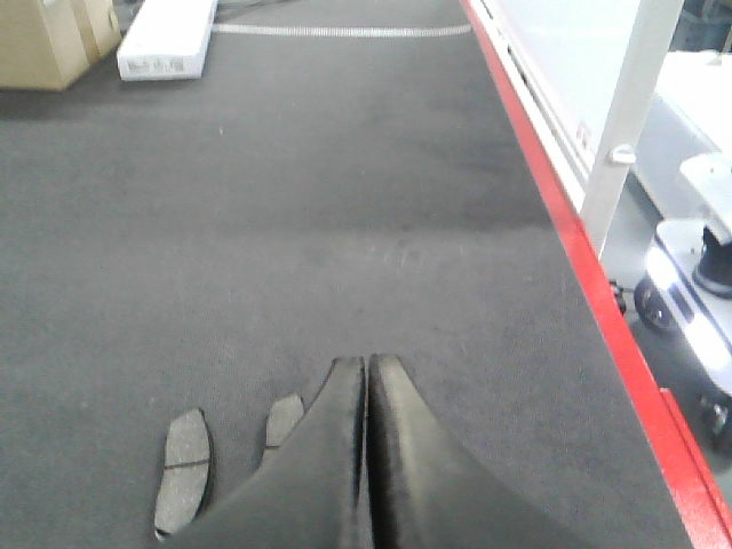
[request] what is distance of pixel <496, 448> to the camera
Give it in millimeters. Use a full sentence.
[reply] Pixel <496, 448> is at a depth of 445mm.
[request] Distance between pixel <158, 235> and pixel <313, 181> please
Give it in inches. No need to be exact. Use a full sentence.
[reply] Taking depth into account, pixel <158, 235> and pixel <313, 181> are 8in apart.
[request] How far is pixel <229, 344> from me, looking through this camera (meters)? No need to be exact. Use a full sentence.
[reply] Looking through the camera, pixel <229, 344> is about 0.53m away.
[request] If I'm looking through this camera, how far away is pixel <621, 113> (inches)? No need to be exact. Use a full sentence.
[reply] The range from the camera to pixel <621, 113> is 24in.
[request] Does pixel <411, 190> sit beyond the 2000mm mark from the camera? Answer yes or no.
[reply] no
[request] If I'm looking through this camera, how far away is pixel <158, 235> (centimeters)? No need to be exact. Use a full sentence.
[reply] Pixel <158, 235> is at a depth of 66cm.
